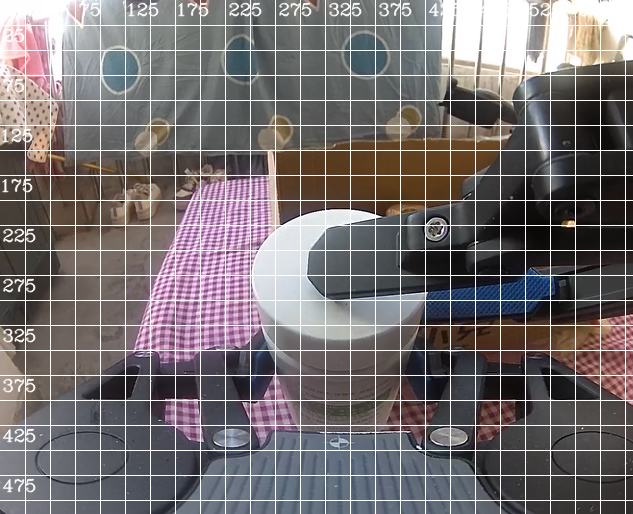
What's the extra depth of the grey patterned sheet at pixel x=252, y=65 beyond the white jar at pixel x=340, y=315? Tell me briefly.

Something like 121.0 cm.

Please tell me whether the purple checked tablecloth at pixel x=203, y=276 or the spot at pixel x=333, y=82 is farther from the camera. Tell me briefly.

Probably the spot at pixel x=333, y=82.

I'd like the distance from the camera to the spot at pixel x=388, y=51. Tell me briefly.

Somewhere near 132.0 cm.

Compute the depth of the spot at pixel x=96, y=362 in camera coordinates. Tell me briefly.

Around 80.5 cm.

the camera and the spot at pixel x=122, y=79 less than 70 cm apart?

no

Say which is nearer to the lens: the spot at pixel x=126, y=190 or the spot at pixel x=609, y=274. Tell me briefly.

The nearer one is the spot at pixel x=609, y=274.

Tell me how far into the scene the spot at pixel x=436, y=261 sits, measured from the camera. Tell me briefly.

7.1 cm or so.

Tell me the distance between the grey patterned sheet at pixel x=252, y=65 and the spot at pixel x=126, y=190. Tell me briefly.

About 74.8 cm apart.

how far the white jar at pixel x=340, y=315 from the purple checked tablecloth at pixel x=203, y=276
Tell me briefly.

roughly 30.2 cm

